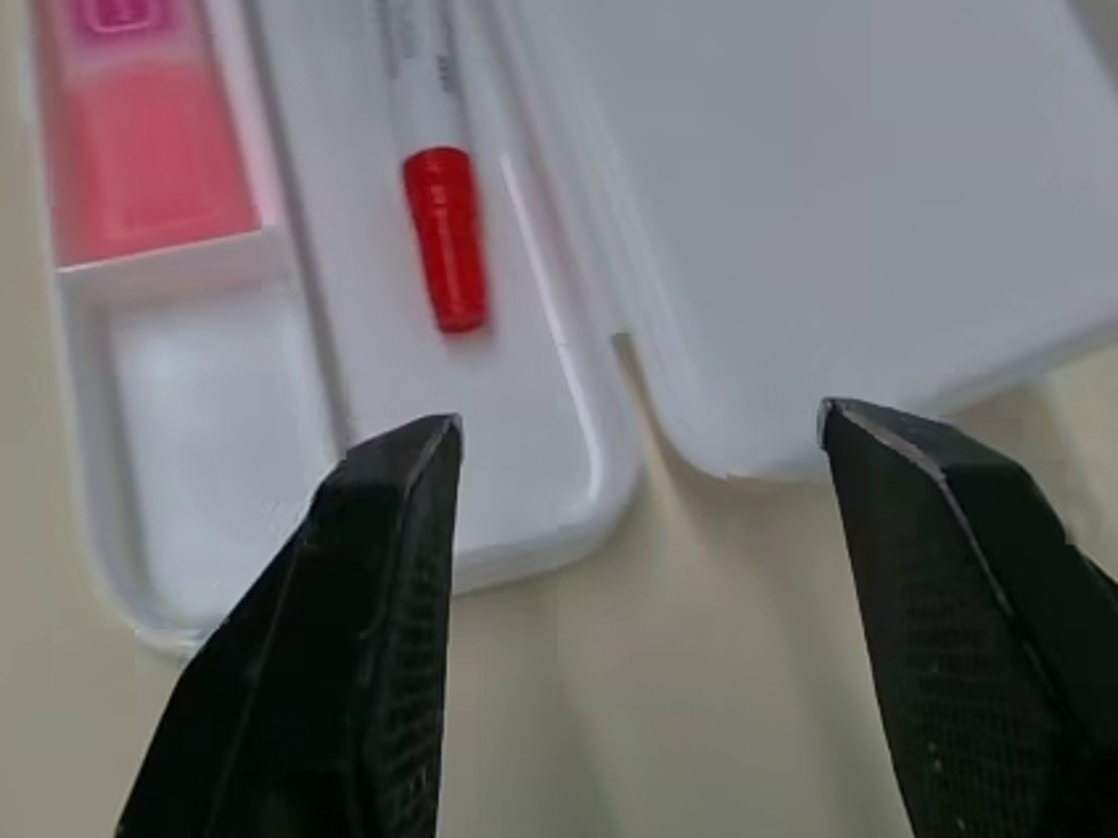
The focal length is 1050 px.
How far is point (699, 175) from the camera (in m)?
0.180
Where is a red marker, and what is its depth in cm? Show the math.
Position in the image: (413, 17)
Endpoints: (383, 56), (454, 45)
Apparent span = sqrt((454 - 383)^2 + (56 - 45)^2) = 72 px
Real span ≈ 1.4 cm
Depth = focal length * real span / apparent span = 1050 * 1.4 / 72 = 20.4 cm
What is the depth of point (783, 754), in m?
0.170
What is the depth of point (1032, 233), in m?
0.143
